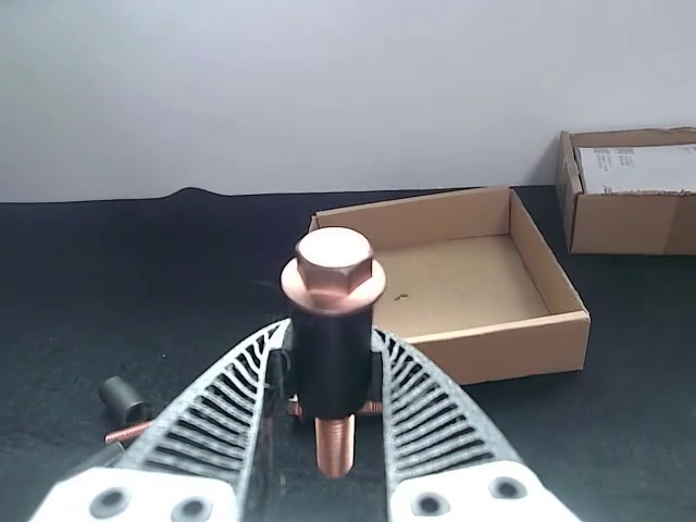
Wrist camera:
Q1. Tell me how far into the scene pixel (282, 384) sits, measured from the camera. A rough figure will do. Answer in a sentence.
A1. In camera coordinates, pixel (282, 384) has a depth of 11 centimetres.

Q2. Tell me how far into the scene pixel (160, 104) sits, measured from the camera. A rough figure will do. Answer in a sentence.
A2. In camera coordinates, pixel (160, 104) has a depth of 48 centimetres.

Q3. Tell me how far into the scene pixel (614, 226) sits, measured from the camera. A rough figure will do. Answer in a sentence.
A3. In camera coordinates, pixel (614, 226) has a depth of 34 centimetres.

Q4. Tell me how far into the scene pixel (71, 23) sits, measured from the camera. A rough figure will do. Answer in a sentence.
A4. In camera coordinates, pixel (71, 23) has a depth of 45 centimetres.

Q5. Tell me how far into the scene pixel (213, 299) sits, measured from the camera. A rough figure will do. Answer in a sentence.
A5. In camera coordinates, pixel (213, 299) has a depth of 38 centimetres.

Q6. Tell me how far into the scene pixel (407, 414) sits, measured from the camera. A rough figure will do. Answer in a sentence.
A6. In camera coordinates, pixel (407, 414) has a depth of 10 centimetres.

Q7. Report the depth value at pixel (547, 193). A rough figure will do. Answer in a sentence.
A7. The distance between the lens and pixel (547, 193) is 43 centimetres.

